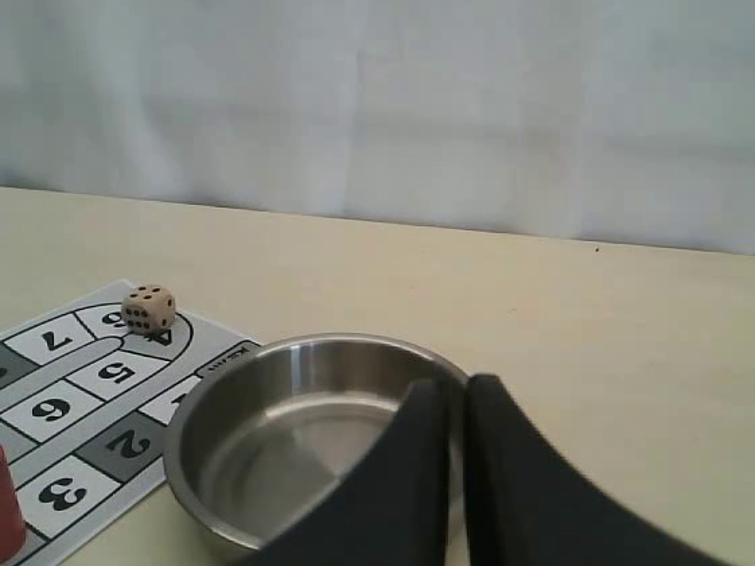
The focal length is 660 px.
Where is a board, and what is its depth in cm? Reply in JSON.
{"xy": [90, 391], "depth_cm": 44.9}
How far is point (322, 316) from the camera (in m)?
0.550
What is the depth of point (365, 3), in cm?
62.7
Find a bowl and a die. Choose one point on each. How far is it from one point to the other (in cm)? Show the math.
Bowl: at (276, 426), depth ~ 42.4 cm
Die: at (148, 311), depth ~ 49.8 cm
Difference across the image ~ 13.1 cm
Depth difference = 49.8 - 42.4 = 7.4 cm
Total distance = sqrt(difference across the image**2 + depth difference**2) = sqrt(13.1**2 + 7.4**2) = 15.0 cm
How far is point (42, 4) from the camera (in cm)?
65.0
